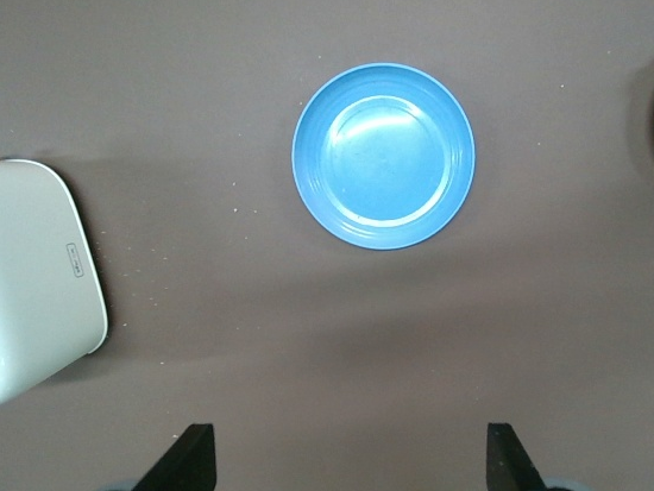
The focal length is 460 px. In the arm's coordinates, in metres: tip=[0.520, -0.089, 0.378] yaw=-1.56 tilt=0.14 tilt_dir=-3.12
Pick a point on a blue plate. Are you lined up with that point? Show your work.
Blue plate: pixel (384, 155)
Where the gripper would land: (372, 239)
Gap right in the image ≈ 0.015 m
Gap up in the image ≈ 0.093 m
Image right, in the arm's axes = (cos(yaw), sin(yaw)) = (cos(-1.56), sin(-1.56)) = (0.011, -1.000)
Image up, in the arm's axes = (-sin(yaw), cos(yaw)) = (1.000, 0.011)
Move = gap right × image right + gap up × image up = 0.015 × (0.011, -1.000) + 0.093 × (1.000, 0.011) = (0.093, -0.014) m
Target = tip + move = (0.520, -0.089) + (0.093, -0.014) = (0.613, -0.103) m
Length of the move = √(0.093² + (-0.014)²) = 0.094 m
Lined up (within 0.02 m)? 0.094 ≥ 0.02, so no
